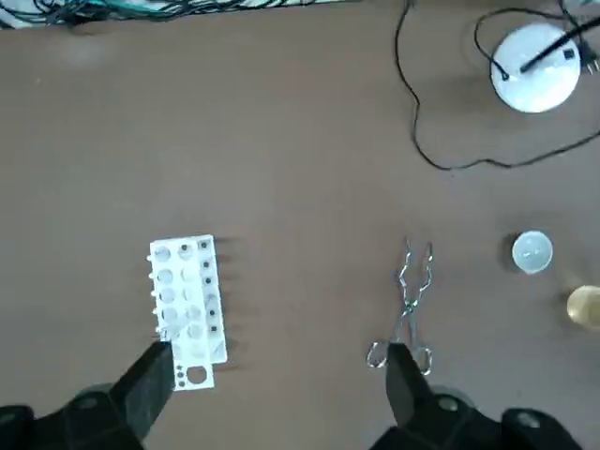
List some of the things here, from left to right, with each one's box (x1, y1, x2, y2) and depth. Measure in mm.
1. white plastic strip: [148, 235, 227, 391], 529 mm
2. white round lamp base: [491, 23, 580, 112], 577 mm
3. small white cup: [512, 231, 553, 275], 592 mm

